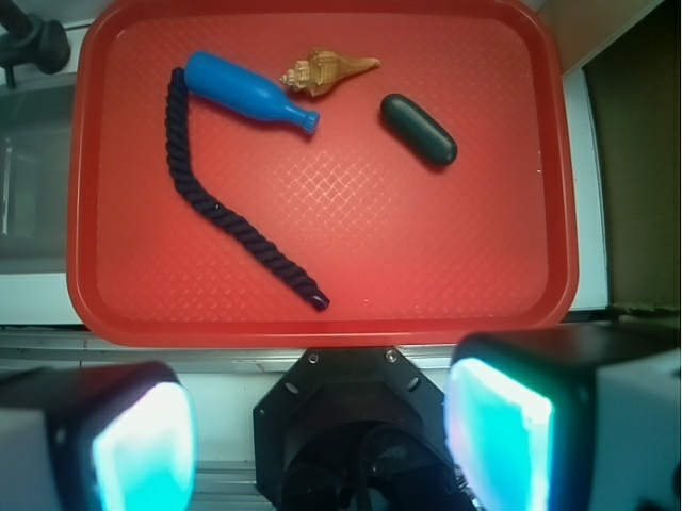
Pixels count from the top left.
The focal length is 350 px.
| the tan shell depth estimate | 262 mm. |
| point-to-point distance pixel <96, 236>–the red tray at <352, 309> | 214 mm. |
| distance pixel <241, 332> to pixel <355, 77> | 227 mm. |
| true distance pixel <341, 260> to the dark teal capsule at <418, 128> | 118 mm. |
| pixel <647, 243> z distance from camera | 258 mm. |
| depth to the bright blue bottle | 261 mm. |
